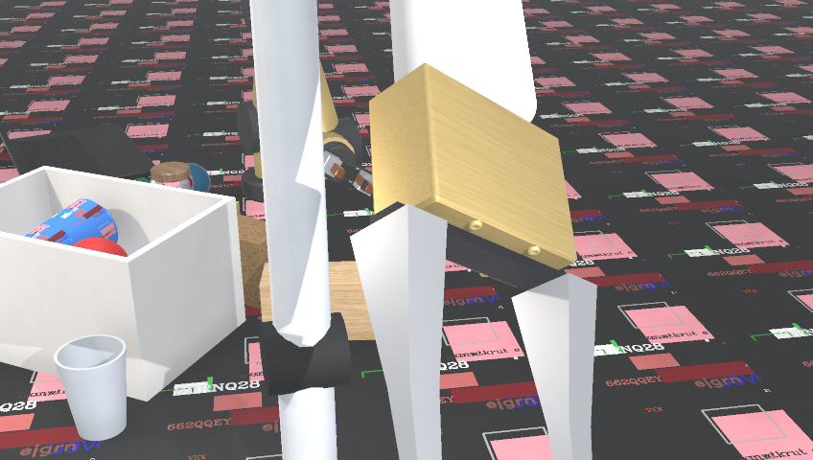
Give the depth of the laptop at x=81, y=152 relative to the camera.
The laptop at x=81, y=152 sits about 177cm away.
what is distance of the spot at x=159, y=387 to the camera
About 103cm from the camera.
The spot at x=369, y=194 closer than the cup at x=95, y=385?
No
